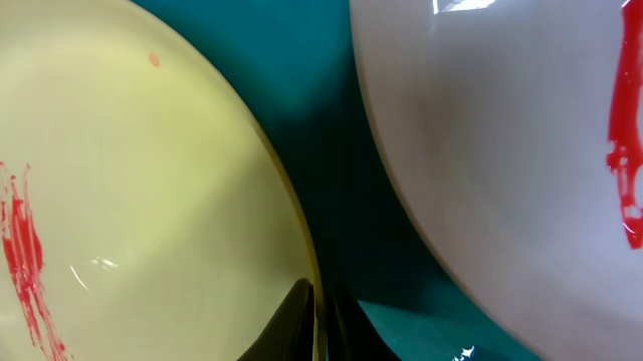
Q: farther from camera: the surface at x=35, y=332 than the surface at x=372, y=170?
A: Yes
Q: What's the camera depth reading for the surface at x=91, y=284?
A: 13.0 cm
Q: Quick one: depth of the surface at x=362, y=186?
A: 9.4 cm
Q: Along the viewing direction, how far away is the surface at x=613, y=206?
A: 8.0 cm
